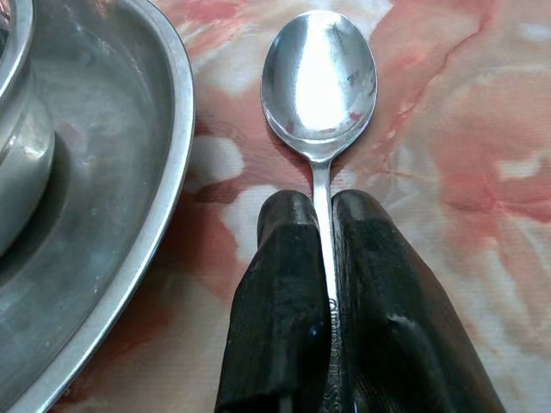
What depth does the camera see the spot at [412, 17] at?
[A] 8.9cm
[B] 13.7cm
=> [B]
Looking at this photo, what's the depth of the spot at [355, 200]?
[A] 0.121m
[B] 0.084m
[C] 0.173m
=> [B]
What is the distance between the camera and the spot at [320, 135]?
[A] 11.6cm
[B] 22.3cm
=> [A]
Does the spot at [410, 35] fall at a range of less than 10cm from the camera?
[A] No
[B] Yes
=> [A]
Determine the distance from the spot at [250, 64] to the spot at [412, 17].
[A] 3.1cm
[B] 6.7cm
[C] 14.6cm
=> [B]
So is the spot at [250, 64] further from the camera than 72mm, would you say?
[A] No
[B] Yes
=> [B]
